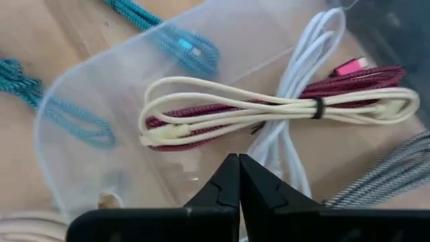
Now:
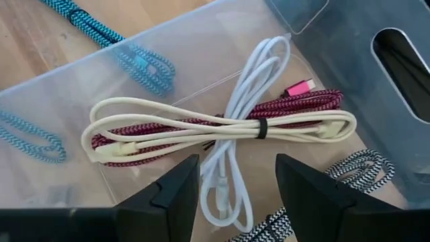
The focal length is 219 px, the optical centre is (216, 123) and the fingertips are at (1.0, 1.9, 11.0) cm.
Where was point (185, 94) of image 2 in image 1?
[228, 78]
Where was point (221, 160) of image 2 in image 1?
[275, 142]
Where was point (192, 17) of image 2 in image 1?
out of view
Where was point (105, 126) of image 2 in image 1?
[159, 107]
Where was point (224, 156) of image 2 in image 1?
[277, 138]
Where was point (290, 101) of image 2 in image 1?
[344, 80]
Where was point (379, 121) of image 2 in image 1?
out of view
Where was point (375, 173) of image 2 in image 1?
out of view
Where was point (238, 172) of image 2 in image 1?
[294, 154]
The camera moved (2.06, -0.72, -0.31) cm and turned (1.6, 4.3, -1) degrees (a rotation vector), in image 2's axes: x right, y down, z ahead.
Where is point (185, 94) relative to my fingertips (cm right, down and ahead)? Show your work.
In image 1: (228, 78)
Lens distortion: small
Corrected for the turn = (228, 78) rotated by (-1.6, -4.3, 1) degrees = (212, 84)
Parallax in x = 212 − 185 = 27 px
Pixels from centre = 212 − 216 = -4 px
Depth = (focal length × move right − pixels from centre × move ahead) / parallax = (219 × 2.06 − (-4) × (-0.31)) / 27 = (451.14 − 1.24) / 27 = 449.9 / 27 = 16.7 cm
Right of the camera = (x − centre x) × depth / focal length = (185 − 216) × 16.7 / 219 = -2.4 cm
Down from the camera = (y − centre y) × depth / focal length = (94 − 123) × 16.7 / 219 = -2.2 cm
Offset = (right, down, depth) − fingertips = (-2.4, -2.2, 16.7) − (1.0, 1.9, 11.0) = (-3.4, -4.1, 5.7) cm
Between the fingers? no
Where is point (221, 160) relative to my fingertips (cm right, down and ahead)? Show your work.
In image 1: (275, 142)
Lens distortion: small
Corrected for the turn = (275, 142) rotated by (-1.6, -4.3, 1) degrees = (257, 149)
Parallax in x = 257 − 221 = 36 px
Pixels from centre = 257 − 216 = 41 px
Depth = (focal length × move right − pixels from centre × move ahead) / parallax = (219 × 2.06 − 41 × (-0.31)) / 36 = (451.14 − (-12.71)) / 36 = 463.85 / 36 = 12.9 cm
Right of the camera = (x − centre x) × depth / focal length = (221 − 216) × 12.9 / 219 = 0.3 cm
Down from the camera = (y − centre y) × depth / focal length = (160 − 123) × 12.9 / 219 = 2.2 cm
Offset = (right, down, depth) − fingertips = (0.3, 2.2, 12.9) − (1.0, 1.9, 11.0) = (-0.7, 0.3, 1.9) cm
Between the fingers? no
